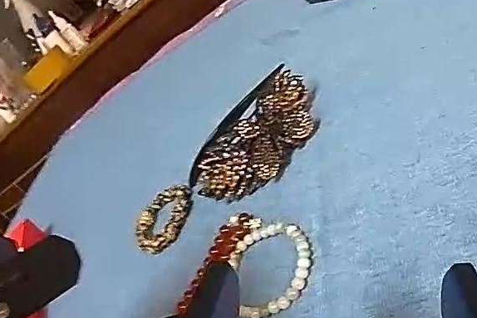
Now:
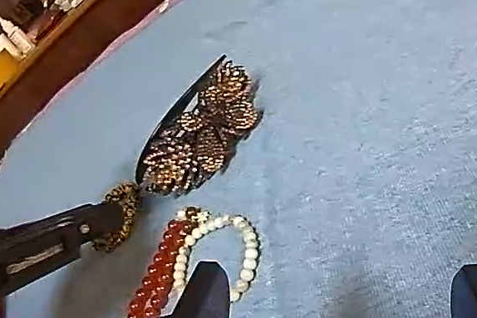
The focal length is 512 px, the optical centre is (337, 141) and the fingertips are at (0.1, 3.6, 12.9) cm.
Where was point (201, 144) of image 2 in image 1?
[256, 152]
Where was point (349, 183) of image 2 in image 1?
[403, 198]
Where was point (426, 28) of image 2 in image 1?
out of view
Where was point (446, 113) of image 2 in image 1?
out of view
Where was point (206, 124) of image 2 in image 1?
[263, 131]
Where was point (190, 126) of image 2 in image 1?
[247, 133]
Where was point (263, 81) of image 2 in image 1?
[319, 92]
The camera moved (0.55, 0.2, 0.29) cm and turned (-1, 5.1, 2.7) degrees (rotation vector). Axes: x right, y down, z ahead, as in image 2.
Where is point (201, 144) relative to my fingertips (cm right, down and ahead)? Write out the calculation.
Same point in image 1: (256, 152)
Lens distortion: small
With the camera's turn undone = (256, 152) rotated by (1, -5.1, -2.7) degrees = (209, 148)
Shift in x = 209 - 201 = 8 px, too small to triangulate
Depth by eye ~ 30.4 cm
Right of the camera ~ -8.3 cm
Down from the camera ~ 0.2 cm
From the fingertips = (right, down, depth) - fingertips = (-8.3, 0.2, 30.4) - (0.1, 3.6, 12.9) = (-8.4, -3.4, 17.5) cm
If I closed now, would that point be between the fingertips? no
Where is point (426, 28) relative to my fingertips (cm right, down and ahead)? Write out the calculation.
Same point in image 1: out of view, so can't triangulate
Depth by eye ~ 28.6 cm
Right of the camera ~ 5.1 cm
Down from the camera ~ -6.5 cm
From the fingertips = (right, down, depth) - fingertips = (5.1, -6.5, 28.6) - (0.1, 3.6, 12.9) = (5.0, -10.1, 15.7) cm
If I closed now, would that point be between the fingertips? no
